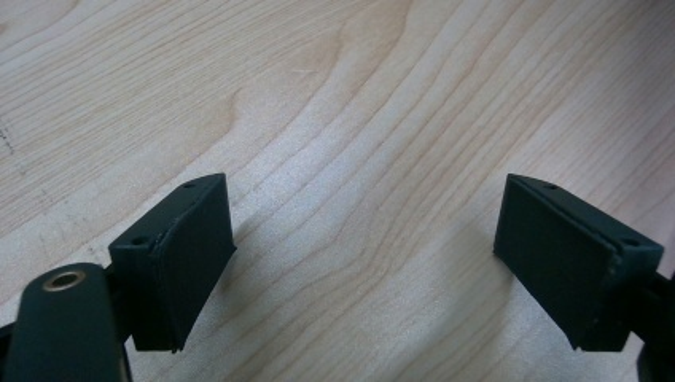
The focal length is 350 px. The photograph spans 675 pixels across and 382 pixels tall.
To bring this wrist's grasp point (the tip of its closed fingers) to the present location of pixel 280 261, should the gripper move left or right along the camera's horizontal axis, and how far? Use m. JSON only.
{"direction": "left", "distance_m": 0.026}

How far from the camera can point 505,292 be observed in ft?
0.32

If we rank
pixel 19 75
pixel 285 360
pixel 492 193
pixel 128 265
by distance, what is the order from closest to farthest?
pixel 128 265, pixel 285 360, pixel 492 193, pixel 19 75

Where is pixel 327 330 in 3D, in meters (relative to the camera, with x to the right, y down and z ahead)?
(-0.003, 0.037, 0.092)

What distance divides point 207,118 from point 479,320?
10.9 centimetres

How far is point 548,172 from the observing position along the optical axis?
0.11 meters

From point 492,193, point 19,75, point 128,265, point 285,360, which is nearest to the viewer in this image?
point 128,265

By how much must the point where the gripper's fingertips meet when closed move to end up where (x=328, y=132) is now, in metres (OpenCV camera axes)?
(-0.013, -0.028, 0.007)

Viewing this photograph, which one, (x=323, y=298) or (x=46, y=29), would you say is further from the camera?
(x=46, y=29)

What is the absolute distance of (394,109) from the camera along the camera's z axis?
125mm

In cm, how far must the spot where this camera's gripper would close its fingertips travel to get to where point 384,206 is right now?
0.8

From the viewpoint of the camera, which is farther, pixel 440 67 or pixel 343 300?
pixel 440 67

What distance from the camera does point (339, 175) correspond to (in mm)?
113

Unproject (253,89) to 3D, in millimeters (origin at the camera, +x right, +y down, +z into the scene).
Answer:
(-31, -38, 129)

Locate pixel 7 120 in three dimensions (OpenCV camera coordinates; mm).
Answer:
(-118, -25, 123)

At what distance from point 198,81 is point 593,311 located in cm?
13.6

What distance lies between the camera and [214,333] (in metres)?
0.09

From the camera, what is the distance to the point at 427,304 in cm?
9.5

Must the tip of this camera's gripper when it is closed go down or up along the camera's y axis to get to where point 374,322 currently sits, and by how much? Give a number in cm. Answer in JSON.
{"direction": "down", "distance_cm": 2.8}

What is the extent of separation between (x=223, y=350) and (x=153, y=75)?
105mm

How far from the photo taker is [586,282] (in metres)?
0.06

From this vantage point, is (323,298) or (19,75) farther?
(19,75)

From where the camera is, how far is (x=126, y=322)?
5.7cm

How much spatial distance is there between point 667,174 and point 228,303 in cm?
14.5

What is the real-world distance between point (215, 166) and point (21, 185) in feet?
0.20

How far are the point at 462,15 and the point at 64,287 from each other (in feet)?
0.53

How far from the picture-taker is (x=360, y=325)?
0.305 feet
